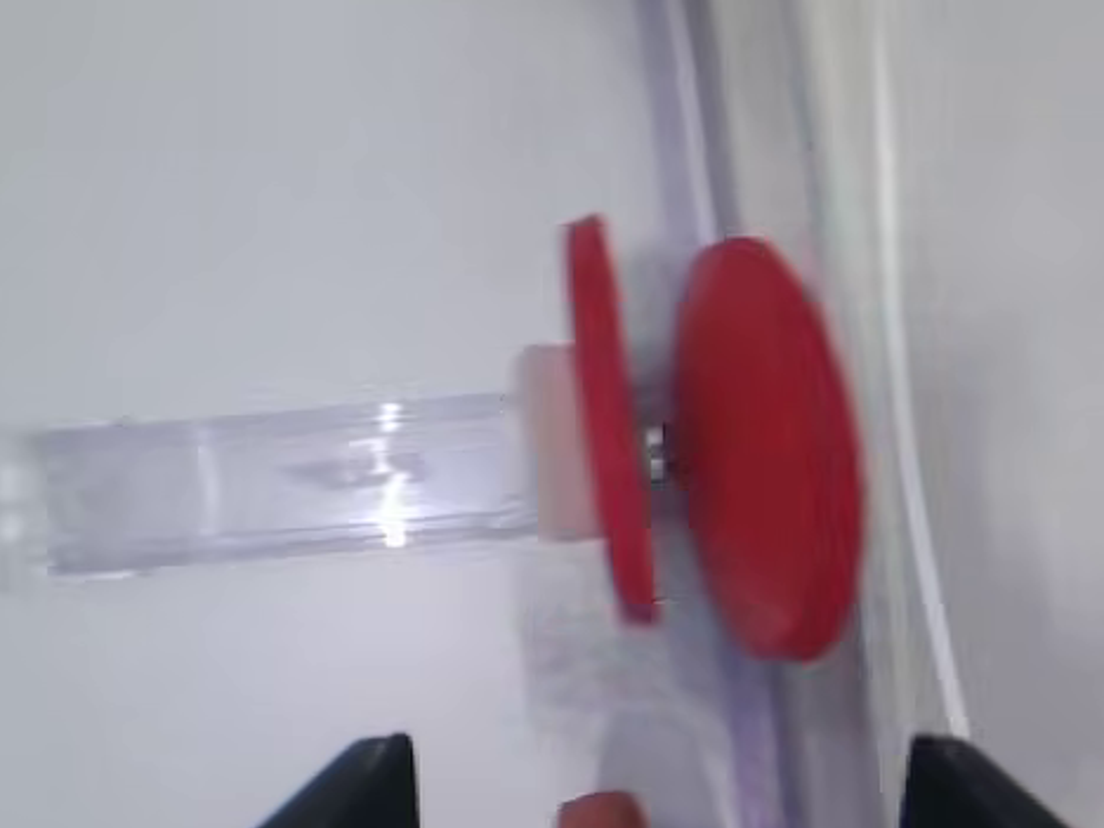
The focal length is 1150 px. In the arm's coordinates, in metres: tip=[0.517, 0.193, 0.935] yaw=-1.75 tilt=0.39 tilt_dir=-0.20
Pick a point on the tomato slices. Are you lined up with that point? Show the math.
Tomato slices: pixel (767, 451)
Spot straight below the gripper: (647, 641)
Error right in the picture: about 0.020 m
Error up in the picture: about 0.039 m
Picture right, in the arm's axes = (cos(yaw), sin(yaw)) = (cos(-1.75), sin(-1.75)) = (-0.178, -0.984)
Picture up, in the arm's axes = (-sin(yaw), cos(yaw)) = (0.984, -0.178)
Move = error right * picture right + error up * picture up = 0.020 * (-0.178, -0.984) + 0.039 * (0.984, -0.178) = (0.035, -0.027) m
New position = tip + move = (0.517, 0.193) + (0.035, -0.027) = (0.552, 0.166) m
Distance to move = sqrt(0.035^2 + (-0.027)^2) = 0.044 m
Lined up (within 0.02 m)? 0.044 >= 0.02, so no
